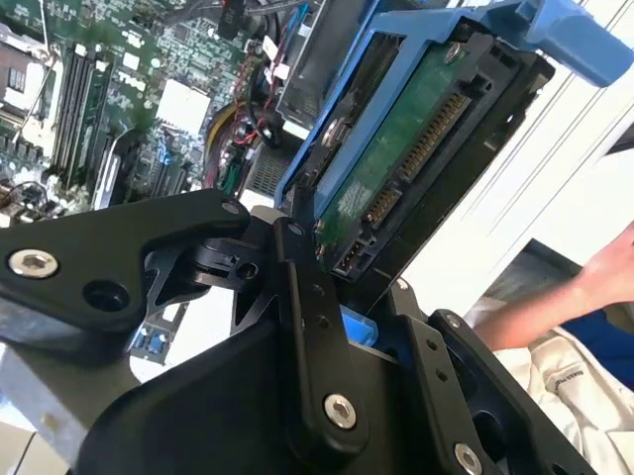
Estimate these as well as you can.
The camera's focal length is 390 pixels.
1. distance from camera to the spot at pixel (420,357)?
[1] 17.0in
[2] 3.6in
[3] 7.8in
[2]
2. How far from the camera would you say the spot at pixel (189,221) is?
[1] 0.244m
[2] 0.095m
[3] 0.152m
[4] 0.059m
[2]
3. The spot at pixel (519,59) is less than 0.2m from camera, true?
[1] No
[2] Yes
[2]
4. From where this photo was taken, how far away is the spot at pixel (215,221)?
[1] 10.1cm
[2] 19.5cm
[1]
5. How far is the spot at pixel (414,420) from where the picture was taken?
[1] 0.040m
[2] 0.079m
[2]
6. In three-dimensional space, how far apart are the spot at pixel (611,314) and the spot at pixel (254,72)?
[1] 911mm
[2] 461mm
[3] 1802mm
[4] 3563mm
[1]
